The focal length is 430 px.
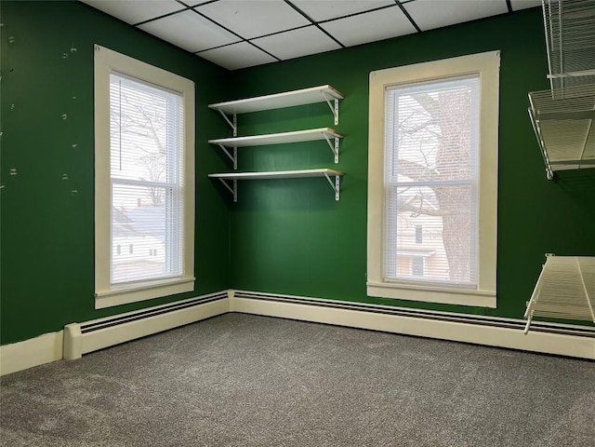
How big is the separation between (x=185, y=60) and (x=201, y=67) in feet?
0.76

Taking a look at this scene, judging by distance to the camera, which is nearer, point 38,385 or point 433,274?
point 38,385

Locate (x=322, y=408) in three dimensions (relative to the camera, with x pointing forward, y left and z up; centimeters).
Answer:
(238, -14, -101)

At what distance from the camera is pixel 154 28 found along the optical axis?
3.76m

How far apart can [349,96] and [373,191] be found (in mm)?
967

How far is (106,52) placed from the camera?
11.4ft

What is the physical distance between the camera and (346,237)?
14.0ft

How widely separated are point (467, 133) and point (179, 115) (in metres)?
2.66

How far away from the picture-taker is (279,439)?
80.6 inches

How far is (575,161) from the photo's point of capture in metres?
2.04

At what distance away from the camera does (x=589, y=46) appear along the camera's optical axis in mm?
1729

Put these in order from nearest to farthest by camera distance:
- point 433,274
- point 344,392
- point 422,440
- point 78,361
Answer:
point 422,440 < point 344,392 < point 78,361 < point 433,274

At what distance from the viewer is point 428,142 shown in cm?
388

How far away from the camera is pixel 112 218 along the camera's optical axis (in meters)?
3.57

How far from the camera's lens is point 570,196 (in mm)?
3318

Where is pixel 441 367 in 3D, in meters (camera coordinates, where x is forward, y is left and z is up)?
(3.05, -1.01, -1.01)

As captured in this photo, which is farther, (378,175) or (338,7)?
(378,175)

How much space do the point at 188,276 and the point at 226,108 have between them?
5.86ft

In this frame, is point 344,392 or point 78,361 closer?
point 344,392

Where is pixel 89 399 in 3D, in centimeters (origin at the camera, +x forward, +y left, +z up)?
(247, 118, -100)

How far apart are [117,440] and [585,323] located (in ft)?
10.7

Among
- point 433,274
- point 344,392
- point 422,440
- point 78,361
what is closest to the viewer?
point 422,440

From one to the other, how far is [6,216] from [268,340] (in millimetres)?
2136
